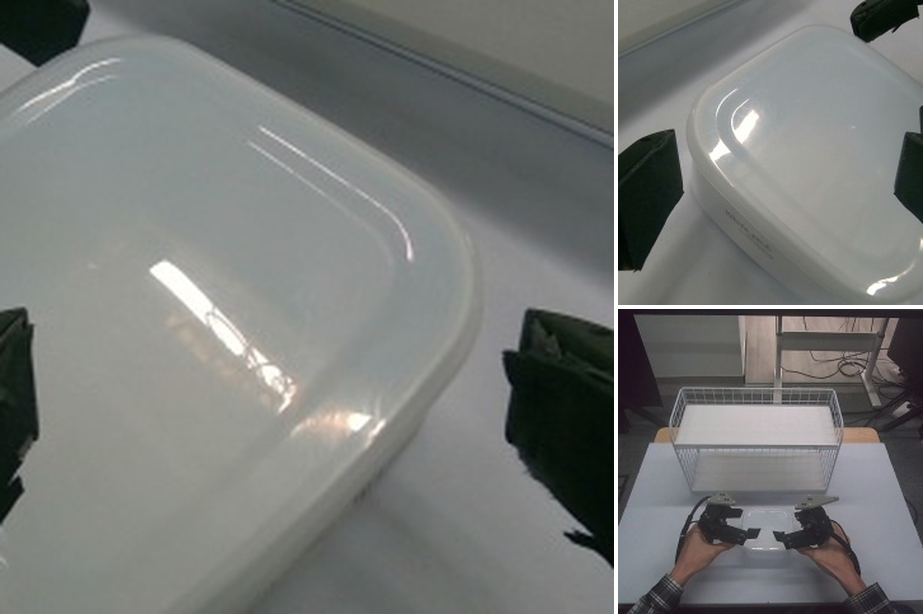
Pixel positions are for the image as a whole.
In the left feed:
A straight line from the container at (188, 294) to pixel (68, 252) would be 4.8 centimeters long.
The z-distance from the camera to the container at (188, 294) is 18.8 centimeters.
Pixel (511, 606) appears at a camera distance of 14.5 centimeters.
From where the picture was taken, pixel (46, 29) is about 16.4 centimeters away.
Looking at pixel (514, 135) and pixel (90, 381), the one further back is pixel (514, 135).
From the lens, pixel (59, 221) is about 20.5 centimeters away.
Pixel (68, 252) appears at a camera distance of 19.9 centimeters.
